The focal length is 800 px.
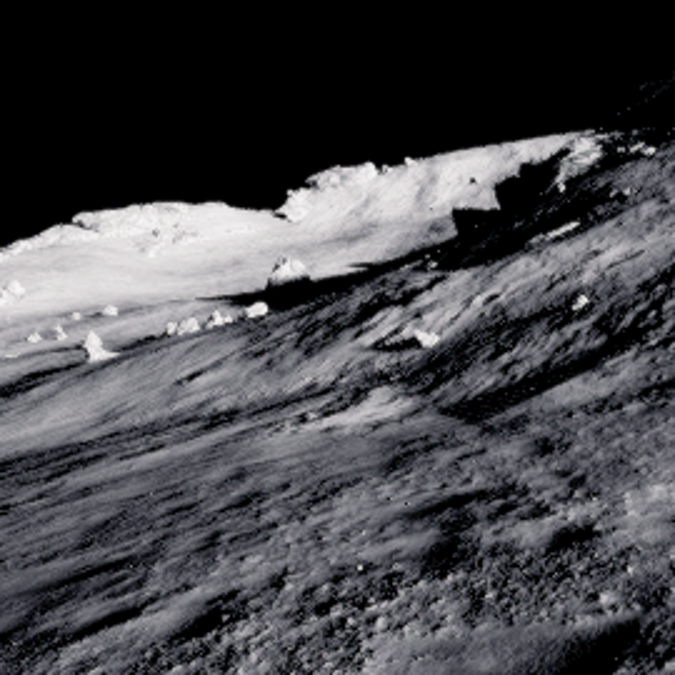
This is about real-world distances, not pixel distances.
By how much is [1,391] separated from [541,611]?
40.7 meters

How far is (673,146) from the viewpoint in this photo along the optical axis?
48.9 meters

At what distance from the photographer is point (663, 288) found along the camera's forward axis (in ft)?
69.0

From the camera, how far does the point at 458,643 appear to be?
546cm

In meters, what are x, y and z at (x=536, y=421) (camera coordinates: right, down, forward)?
(3.16, 1.34, 12.90)

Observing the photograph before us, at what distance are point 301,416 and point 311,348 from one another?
956 centimetres

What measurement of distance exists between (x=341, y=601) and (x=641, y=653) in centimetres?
249

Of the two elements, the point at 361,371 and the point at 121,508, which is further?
the point at 361,371

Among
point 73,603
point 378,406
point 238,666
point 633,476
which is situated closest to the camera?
point 238,666

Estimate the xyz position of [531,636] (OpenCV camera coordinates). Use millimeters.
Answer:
(1269, 1969, 5361)

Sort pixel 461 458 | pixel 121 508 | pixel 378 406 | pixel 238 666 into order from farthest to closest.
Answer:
pixel 378 406, pixel 121 508, pixel 461 458, pixel 238 666

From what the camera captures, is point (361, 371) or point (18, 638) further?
point (361, 371)

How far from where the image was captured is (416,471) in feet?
35.7

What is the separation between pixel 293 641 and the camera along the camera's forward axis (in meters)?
5.92

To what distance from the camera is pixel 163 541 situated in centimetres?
955

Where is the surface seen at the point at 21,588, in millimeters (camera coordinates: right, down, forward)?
(-3483, 2759, 8783)

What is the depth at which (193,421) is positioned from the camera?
2188cm

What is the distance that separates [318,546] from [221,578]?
42.3 inches

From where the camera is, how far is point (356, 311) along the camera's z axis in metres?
31.2

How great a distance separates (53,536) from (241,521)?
3207mm

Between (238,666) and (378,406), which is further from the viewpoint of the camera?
(378,406)

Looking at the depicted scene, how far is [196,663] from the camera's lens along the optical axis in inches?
228

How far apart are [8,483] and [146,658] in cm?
1228
